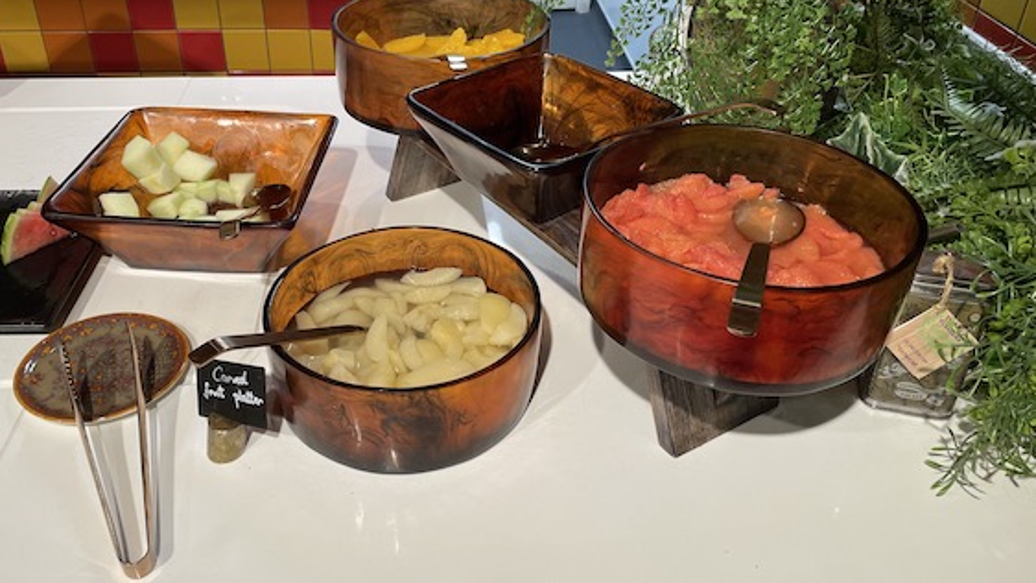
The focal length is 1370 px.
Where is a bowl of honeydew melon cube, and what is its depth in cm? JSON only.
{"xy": [190, 185], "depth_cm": 156.1}
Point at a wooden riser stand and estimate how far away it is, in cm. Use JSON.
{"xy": [561, 233], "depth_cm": 132.7}
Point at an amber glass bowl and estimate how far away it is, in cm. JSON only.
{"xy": [705, 301], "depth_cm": 108.9}
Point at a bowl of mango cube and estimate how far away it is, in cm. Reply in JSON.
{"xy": [426, 43], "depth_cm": 163.7}
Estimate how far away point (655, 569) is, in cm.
116.0
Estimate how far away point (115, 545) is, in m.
1.156
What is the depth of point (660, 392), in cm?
127.0
